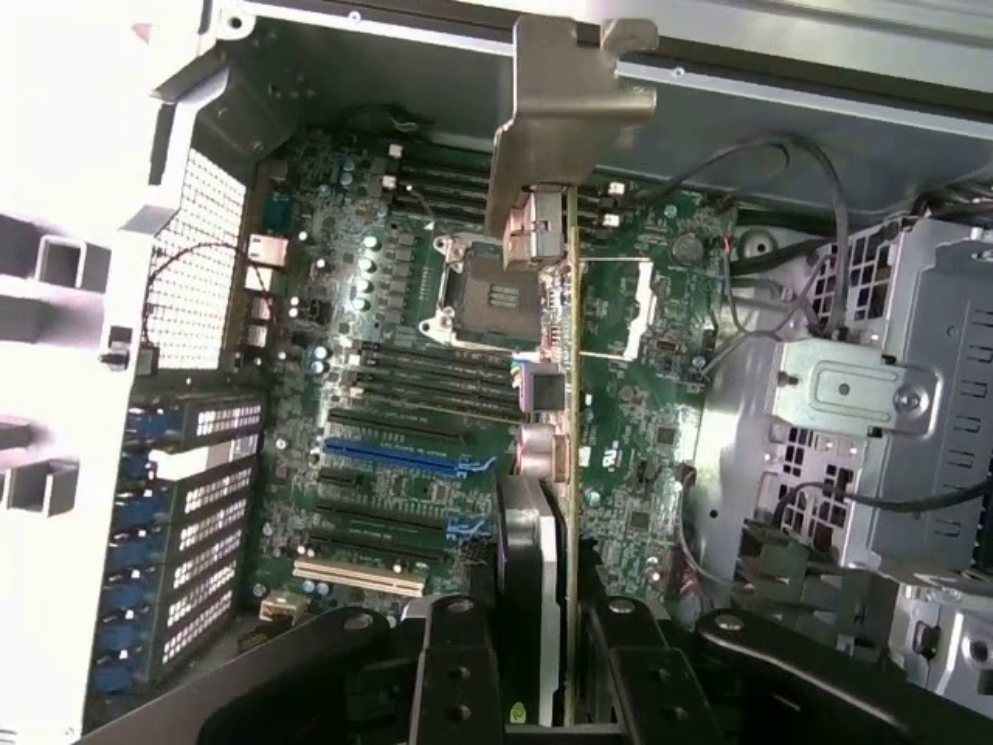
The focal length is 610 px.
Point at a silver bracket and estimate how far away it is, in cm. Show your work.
Position in the image: (832, 387)
Endpoints: (775, 377), (933, 403)
Apparent size = √((933 - 775)² + (403 - 377)²) = 160 px
Actual size ≈ 8.9 cm
Depth = focal length × actual size / apparent size = 610 × 8.9 / 160 = 33.9 cm
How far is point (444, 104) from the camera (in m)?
0.342
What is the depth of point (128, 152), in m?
0.271
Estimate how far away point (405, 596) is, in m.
0.408
